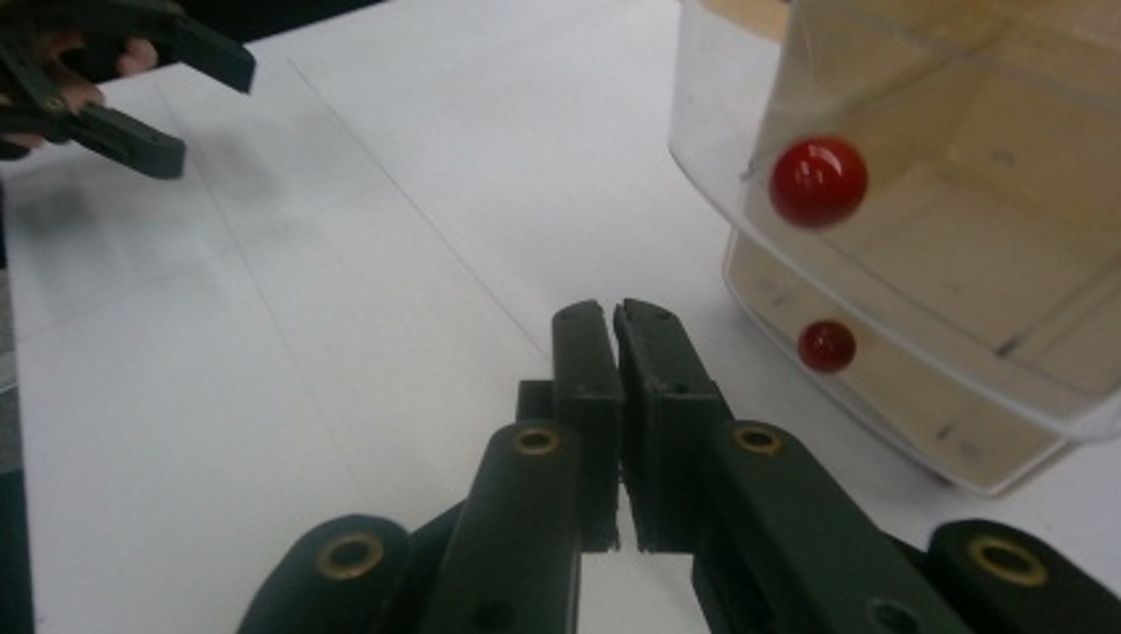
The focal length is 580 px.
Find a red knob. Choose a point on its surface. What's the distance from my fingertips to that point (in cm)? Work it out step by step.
Where the fingertips would meet: pixel (605, 350), depth ≈ 11.2 cm
Red knob: pixel (818, 178), depth ≈ 10.3 cm
Forward = object depth − fingertip depth = 10.3 − 11.2 = -0.9 cm
Right of the fingertips ≈ 3.8 cm
Down from the fingertips ≈ -3.1 cm
Total distance = √(forward² + right² + down²) = √((-0.9)² + 3.8² + (-3.1)²) = 5.0 cm
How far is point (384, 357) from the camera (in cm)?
25.8
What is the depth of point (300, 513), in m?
0.213
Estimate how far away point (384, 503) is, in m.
0.214
